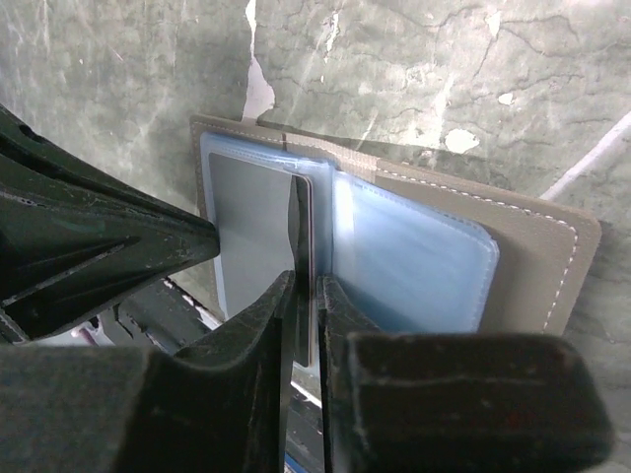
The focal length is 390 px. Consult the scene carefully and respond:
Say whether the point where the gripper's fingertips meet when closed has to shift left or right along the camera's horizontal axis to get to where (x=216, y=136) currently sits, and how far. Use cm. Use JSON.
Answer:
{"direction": "left", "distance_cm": 4.1}

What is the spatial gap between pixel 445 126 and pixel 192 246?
113 mm

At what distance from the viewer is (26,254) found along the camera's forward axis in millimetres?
129

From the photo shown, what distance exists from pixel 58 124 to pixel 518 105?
0.314m

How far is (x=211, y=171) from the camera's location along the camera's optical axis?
0.547 feet

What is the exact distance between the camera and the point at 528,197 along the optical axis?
0.099 metres

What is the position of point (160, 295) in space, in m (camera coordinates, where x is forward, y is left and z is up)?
(0.264, 0.111, -0.042)

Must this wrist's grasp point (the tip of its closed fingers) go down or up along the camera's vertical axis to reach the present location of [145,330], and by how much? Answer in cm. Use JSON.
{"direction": "down", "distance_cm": 5.6}

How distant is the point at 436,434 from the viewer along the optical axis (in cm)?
2.9

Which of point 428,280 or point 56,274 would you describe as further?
point 56,274

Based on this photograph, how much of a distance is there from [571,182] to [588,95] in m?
0.020

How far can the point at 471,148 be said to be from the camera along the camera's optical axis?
10.4 centimetres

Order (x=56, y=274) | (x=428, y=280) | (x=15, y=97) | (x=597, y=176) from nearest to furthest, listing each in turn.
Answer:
(x=597, y=176)
(x=428, y=280)
(x=56, y=274)
(x=15, y=97)

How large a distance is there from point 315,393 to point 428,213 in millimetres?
118

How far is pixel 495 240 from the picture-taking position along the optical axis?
0.331ft

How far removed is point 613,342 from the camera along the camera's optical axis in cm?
9.8

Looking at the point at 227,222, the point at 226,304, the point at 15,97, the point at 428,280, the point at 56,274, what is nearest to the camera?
the point at 428,280

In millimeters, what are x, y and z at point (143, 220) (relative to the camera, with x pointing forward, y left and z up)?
(148, 69, 5)

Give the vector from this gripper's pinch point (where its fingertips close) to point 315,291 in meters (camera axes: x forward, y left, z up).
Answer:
(-0.015, -0.001, -0.003)

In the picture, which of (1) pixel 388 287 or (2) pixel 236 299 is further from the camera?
(2) pixel 236 299

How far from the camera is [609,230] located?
0.297ft

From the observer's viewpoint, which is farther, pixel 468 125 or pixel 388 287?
pixel 388 287

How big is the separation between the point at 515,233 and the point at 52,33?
11.46 inches

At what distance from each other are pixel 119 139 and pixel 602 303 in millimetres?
246

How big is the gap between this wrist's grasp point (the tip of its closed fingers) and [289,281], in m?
0.014

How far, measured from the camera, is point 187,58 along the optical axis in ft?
0.548

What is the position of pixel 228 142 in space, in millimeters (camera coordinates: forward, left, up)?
(156, 38, 37)
